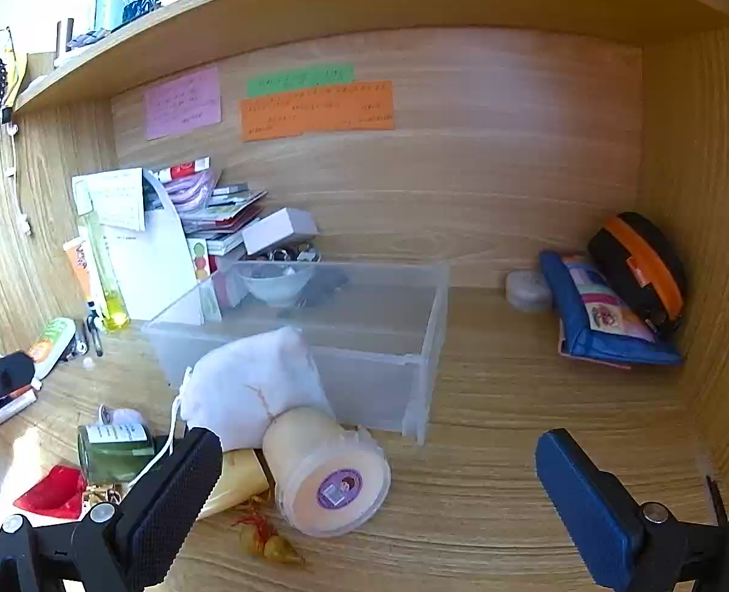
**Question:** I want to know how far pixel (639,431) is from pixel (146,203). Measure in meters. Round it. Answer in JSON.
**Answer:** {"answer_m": 0.57}

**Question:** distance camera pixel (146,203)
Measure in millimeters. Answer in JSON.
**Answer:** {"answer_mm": 393}

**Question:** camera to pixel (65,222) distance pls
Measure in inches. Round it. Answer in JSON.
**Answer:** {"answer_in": 17}

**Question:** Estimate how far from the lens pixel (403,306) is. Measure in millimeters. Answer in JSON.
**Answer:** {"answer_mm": 397}

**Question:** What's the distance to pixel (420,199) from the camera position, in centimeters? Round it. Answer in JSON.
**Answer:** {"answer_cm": 46}

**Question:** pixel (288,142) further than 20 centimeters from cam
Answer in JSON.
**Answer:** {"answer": true}

